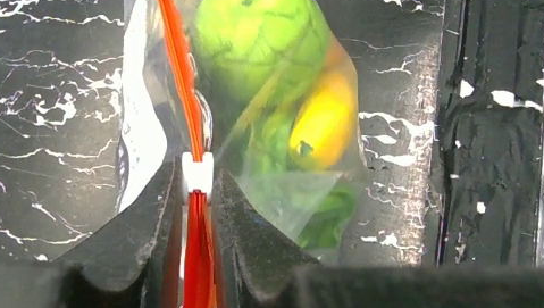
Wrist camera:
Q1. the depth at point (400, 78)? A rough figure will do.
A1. Depth: 421 mm.

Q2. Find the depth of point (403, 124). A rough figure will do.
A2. The depth is 414 mm.

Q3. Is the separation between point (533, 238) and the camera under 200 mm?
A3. nope

